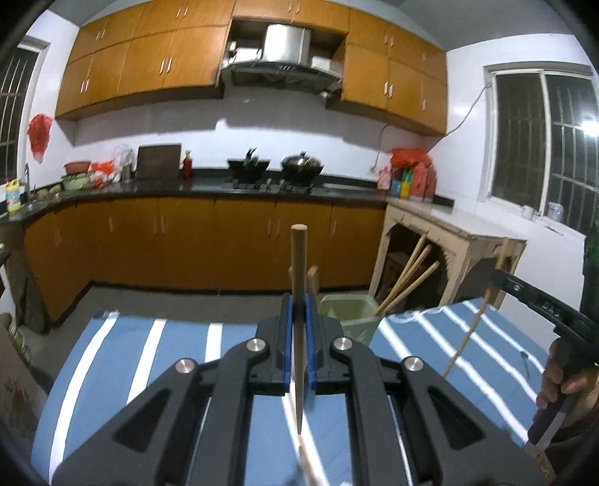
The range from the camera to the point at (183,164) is 1.6 m.
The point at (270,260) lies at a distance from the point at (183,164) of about 1.1 m.
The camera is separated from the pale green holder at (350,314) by 0.4 m.
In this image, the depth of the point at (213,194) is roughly 1.3 m.
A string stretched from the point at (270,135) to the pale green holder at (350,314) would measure 1.8 m.
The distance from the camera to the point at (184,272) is 1.4 m.
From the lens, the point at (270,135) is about 1.8 m away.
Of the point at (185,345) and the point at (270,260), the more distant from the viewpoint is the point at (270,260).
